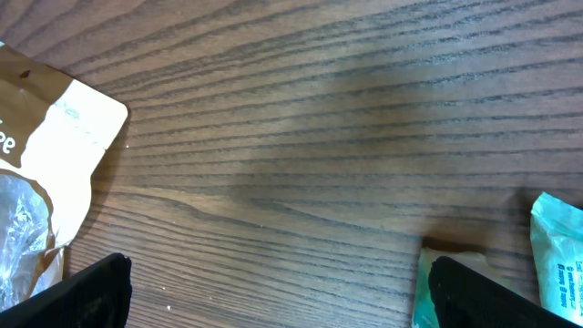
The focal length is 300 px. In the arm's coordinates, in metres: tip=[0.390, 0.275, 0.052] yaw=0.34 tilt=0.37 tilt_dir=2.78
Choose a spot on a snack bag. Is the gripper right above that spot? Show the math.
Snack bag: pixel (61, 119)
Going straight down, the gripper lands at: (322, 211)
Error right in the image ≈ -0.152 m
Error up in the image ≈ 0.044 m
Image right, in the arm's axes = (cos(yaw), sin(yaw)) = (cos(0.34), sin(0.34)) = (0.943, 0.333)
Image up, in the arm's axes = (-sin(yaw), cos(yaw)) = (-0.333, 0.943)
Move = error right * image right + error up * image up = -0.152 * (0.943, 0.333) + 0.044 * (-0.333, 0.943) = (-0.158, -0.009) m
New position = tip + move = (0.390, 0.275) + (-0.158, -0.009) = (0.232, 0.266) m
Distance to move = sqrt((-0.158)^2 + (-0.009)^2) = 0.158 m
Lined up (within 0.02 m)? 0.158 >= 0.02, so no
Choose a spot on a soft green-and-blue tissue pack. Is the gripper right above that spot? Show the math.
Soft green-and-blue tissue pack: pixel (557, 218)
Going straight down, the gripper lands at: (322, 211)
Error right in the image ≈ 0.086 m
Error up in the image ≈ 0.015 m, ignoring height (the point only appears below the landing spot because of the viewpoint)
Image right, in the arm's axes = (cos(yaw), sin(yaw)) = (cos(0.34), sin(0.34)) = (0.943, 0.333)
Image up, in the arm's axes = (-sin(yaw), cos(yaw)) = (-0.333, 0.943)
Move = error right * image right + error up * image up = 0.086 * (0.943, 0.333) + 0.015 * (-0.333, 0.943) = (0.076, 0.043) m
New position = tip + move = (0.390, 0.275) + (0.076, 0.043) = (0.466, 0.318) m
Distance to move = sqrt(0.076^2 + 0.043^2) = 0.087 m
Lined up (within 0.02 m)? 0.087 >= 0.02, so no
